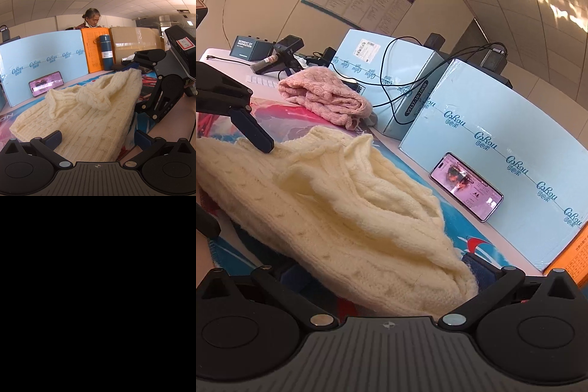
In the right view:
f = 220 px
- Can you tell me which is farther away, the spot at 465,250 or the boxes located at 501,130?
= boxes located at 501,130
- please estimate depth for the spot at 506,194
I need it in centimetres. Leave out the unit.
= 44.8
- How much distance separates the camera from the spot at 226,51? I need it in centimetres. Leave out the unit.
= 64.8
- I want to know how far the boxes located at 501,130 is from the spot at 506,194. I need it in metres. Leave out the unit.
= 0.140
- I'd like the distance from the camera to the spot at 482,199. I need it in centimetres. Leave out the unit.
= 45.8
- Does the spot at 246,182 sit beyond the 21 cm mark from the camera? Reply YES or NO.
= NO
